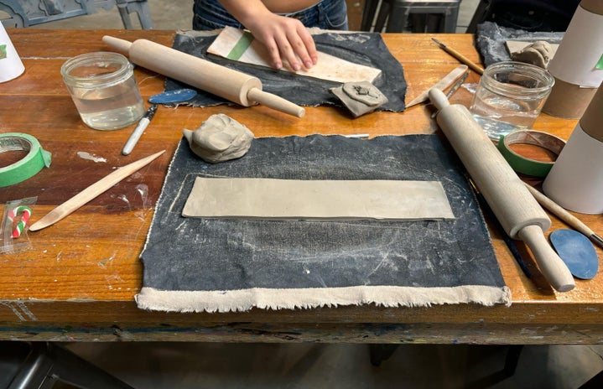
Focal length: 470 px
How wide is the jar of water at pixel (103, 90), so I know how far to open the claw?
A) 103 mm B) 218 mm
A)

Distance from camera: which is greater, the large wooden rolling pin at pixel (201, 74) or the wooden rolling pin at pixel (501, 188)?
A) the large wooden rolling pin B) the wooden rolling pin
A)

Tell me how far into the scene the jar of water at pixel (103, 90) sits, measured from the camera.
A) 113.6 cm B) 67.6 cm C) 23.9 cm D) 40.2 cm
B)

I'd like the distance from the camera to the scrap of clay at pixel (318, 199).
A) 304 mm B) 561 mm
B)

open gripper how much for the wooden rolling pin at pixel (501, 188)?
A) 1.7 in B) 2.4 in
A)

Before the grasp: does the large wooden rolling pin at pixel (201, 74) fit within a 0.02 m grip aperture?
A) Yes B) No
B)

